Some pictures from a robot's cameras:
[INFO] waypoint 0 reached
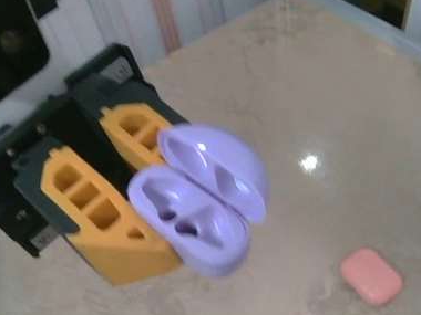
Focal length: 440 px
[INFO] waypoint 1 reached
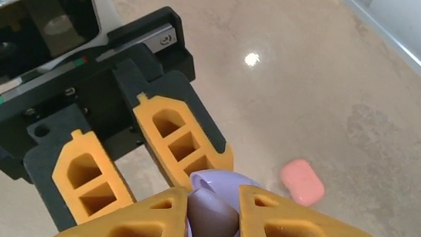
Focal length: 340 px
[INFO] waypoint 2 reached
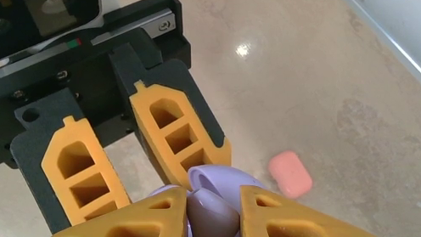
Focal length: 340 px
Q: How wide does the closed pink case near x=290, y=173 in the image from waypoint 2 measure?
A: 45 millimeters
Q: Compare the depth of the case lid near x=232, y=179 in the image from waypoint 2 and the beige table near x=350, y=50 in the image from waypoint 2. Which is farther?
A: the beige table
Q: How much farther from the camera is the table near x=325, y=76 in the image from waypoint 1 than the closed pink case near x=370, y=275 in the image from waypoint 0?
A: 119 millimeters
